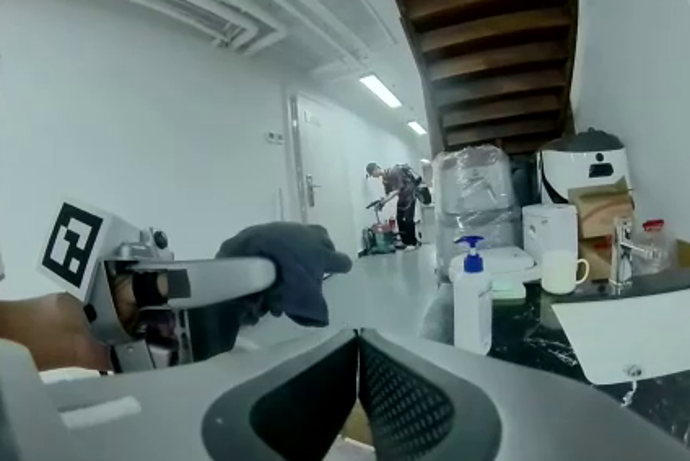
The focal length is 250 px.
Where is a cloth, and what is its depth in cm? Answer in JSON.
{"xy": [301, 251], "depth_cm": 17.9}
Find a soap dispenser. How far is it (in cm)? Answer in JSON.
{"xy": [472, 289], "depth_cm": 33.7}
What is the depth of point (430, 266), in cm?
264.6
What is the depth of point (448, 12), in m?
1.410
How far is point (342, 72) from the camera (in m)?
2.665
